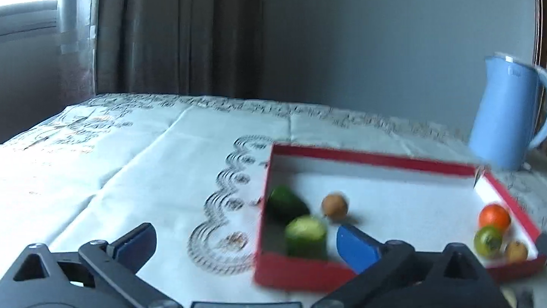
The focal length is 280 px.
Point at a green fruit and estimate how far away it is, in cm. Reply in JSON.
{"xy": [306, 232], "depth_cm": 19.5}
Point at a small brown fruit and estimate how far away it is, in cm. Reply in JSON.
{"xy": [334, 206], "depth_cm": 25.0}
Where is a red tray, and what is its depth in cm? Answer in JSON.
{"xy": [428, 204], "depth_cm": 28.1}
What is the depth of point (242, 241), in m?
0.230
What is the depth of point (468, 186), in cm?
31.2
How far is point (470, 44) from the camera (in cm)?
80.3
